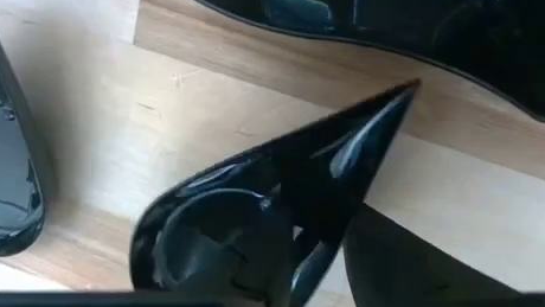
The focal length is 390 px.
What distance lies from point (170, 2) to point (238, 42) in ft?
0.069

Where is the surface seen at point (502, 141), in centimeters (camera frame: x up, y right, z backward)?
(0.3, 6.0, -10.0)

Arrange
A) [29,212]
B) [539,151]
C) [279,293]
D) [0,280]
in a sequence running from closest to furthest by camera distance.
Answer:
1. [279,293]
2. [539,151]
3. [29,212]
4. [0,280]

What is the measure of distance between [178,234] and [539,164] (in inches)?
3.82

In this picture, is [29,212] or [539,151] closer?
[539,151]

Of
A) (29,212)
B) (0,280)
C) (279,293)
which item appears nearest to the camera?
(279,293)

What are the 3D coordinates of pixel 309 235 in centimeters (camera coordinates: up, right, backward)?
(-2.1, 1.0, -10.1)

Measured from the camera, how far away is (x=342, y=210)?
10.0cm

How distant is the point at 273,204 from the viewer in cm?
9.9

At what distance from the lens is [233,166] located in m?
0.100

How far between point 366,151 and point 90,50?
3.26 inches

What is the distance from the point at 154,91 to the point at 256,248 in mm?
62

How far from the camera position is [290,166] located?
0.318ft

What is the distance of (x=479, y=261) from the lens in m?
0.112

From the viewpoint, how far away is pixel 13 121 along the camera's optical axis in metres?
0.114

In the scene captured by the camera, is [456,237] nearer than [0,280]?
Yes

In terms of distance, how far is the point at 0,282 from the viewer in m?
0.144

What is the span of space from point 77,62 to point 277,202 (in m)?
0.072

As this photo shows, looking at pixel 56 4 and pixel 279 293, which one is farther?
pixel 56 4

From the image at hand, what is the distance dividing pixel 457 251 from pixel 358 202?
37 millimetres

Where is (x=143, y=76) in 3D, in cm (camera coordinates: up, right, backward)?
(2.2, -3.7, -11.1)

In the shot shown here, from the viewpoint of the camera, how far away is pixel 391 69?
98 mm

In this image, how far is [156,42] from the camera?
107mm
